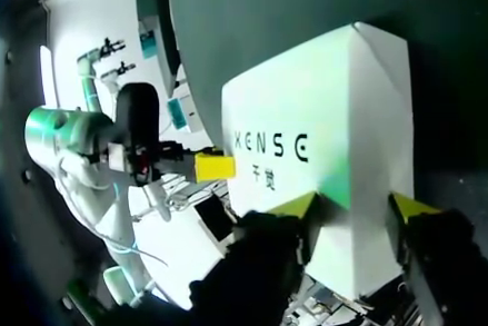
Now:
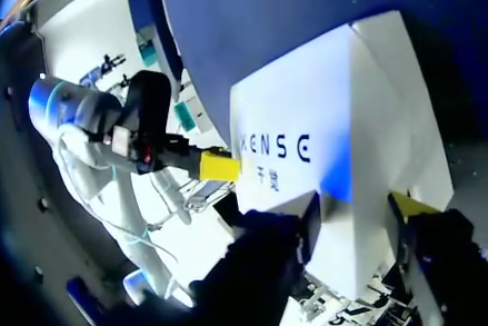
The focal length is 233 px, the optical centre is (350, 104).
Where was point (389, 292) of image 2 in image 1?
[365, 312]
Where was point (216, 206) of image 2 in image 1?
[197, 207]
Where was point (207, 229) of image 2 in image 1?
[186, 229]
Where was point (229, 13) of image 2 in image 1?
[227, 3]
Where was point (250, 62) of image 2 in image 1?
[241, 54]
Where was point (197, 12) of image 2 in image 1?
[198, 3]
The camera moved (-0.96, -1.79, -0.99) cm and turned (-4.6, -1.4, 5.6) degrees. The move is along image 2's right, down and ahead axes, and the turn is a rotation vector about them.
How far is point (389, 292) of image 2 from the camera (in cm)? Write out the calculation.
Match in image 1: (365, 312)
Lens distortion: too large to triangulate
Estimated depth ≈ 109.0 cm
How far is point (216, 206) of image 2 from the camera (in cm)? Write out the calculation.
Match in image 1: (197, 207)
Lens distortion: too large to triangulate
Estimated depth ≈ 154.2 cm
